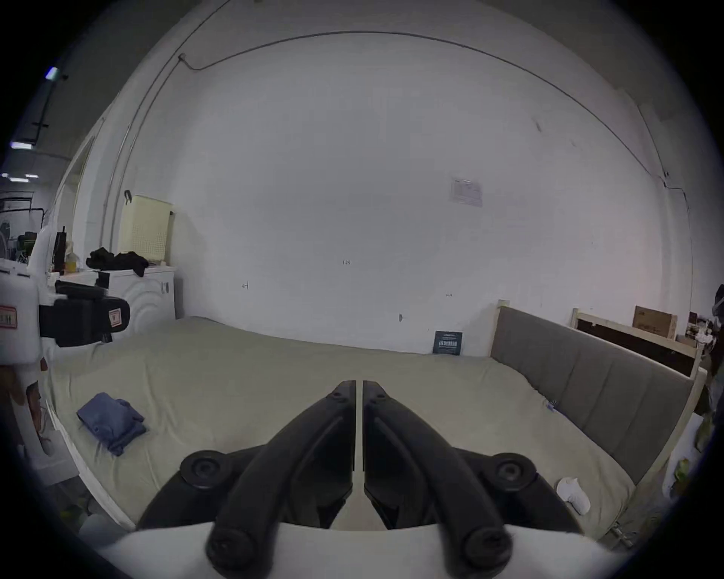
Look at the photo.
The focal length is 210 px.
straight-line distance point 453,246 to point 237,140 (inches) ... 66.1
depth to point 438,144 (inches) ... 43.1
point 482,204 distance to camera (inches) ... 44.0
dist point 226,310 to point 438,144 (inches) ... 69.0
